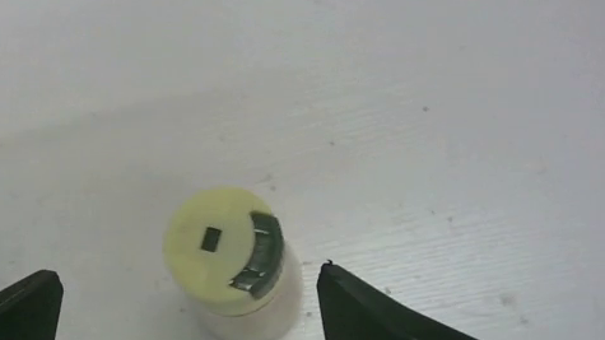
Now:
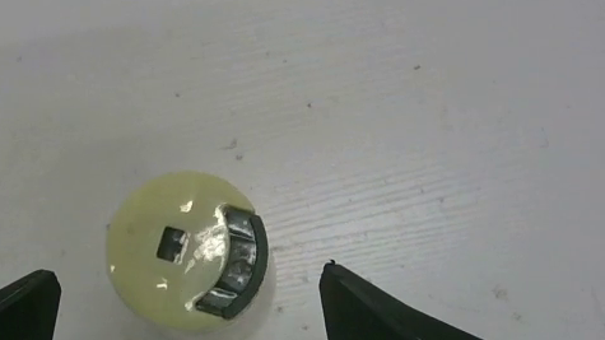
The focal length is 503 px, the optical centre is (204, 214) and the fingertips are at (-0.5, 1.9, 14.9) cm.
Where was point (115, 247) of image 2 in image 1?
[170, 242]
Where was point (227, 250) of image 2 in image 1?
[252, 243]
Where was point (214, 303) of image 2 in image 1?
[243, 282]
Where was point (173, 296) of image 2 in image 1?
[213, 277]
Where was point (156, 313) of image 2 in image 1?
[200, 291]
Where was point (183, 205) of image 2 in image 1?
[221, 210]
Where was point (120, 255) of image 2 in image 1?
[174, 248]
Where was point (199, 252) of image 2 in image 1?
[232, 245]
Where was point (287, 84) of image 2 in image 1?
[313, 127]
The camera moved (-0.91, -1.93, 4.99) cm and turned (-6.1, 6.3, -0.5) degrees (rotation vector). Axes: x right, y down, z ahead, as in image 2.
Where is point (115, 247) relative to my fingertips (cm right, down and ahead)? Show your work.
Match in image 1: (170, 242)
Lens distortion: small
With the camera's turn undone = (170, 242) rotated by (6.1, -6.3, 0.5) degrees = (114, 188)
Parallax in y = 188 - 247 = -59 px
Pixels from centre = 188 - 214 = -26 px
Depth = (focal length * move down - pixels from centre * move ahead) / parallax = (503 * (-1.93) - (-26) * 4.99) / (-59) = (-970.79 - (-129.74)) / (-59) = -841.05 / (-59) = 14.3 cm
Right of the camera = (x - centre x) * depth / focal length = (115 - 204) * 14.3 / 503 = -2.5 cm
Down from the camera = (y - centre y) * depth / focal length = (247 - 214) * 14.3 / 503 = 0.9 cm
From the fingertips = (right, down, depth) - fingertips = (-2.5, 0.9, 14.3) - (-0.5, 1.9, 14.9) = (-2.0, -1.0, -0.6) cm
Between the fingers? maybe
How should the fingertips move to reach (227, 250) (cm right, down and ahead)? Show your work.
Match in image 1: (252, 243)
Lens distortion: small
With the camera's turn undone = (252, 243) rotated by (6.1, -6.3, 0.5) degrees = (196, 190)
Parallax in y = 190 - 250 = -60 px
Pixels from centre = 190 - 214 = -24 px
Depth = (focal length * move down - pixels from centre * move ahead) / parallax = (503 * (-1.93) - (-24) * 4.99) / (-60) = (-970.79 - (-119.76)) / (-60) = -851.03 / (-60) = 14.2 cm
Right of the camera = (x - centre x) * depth / focal length = (227 - 204) * 14.2 / 503 = 0.6 cm
Down from the camera = (y - centre y) * depth / focal length = (250 - 214) * 14.2 / 503 = 1.0 cm
From the fingertips = (right, down, depth) - fingertips = (0.6, 1.0, 14.2) - (-0.5, 1.9, 14.9) = (1.1, -0.9, -0.7) cm
Between the fingers? maybe
